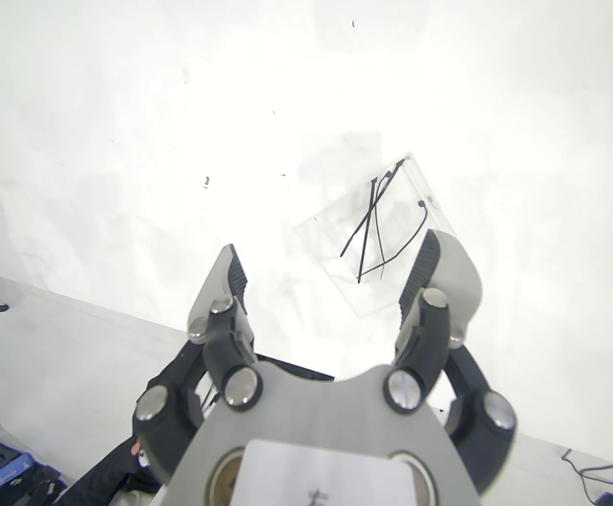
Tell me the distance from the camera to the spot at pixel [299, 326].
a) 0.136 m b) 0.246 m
b) 0.246 m
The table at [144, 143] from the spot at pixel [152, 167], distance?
0.021 m
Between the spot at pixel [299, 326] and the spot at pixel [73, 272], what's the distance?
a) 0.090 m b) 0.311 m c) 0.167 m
b) 0.311 m
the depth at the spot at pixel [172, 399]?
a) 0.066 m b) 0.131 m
a) 0.066 m
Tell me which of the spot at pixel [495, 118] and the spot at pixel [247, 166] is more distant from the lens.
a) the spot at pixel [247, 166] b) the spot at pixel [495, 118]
a) the spot at pixel [247, 166]
